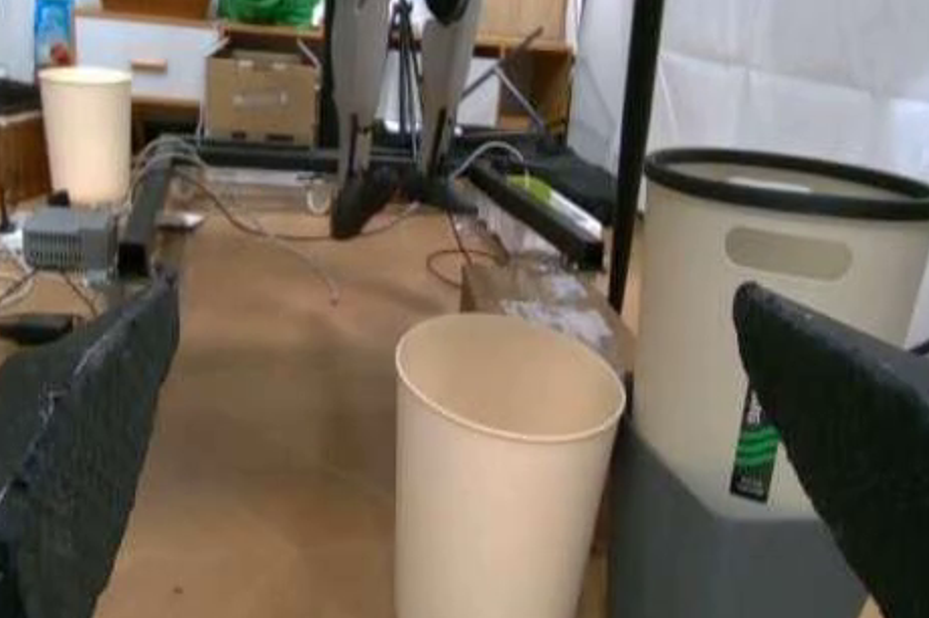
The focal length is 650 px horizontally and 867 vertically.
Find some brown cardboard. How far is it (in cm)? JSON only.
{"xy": [261, 93], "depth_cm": 208.3}
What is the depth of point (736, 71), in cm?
170.0
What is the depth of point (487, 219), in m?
1.95
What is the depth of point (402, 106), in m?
2.33
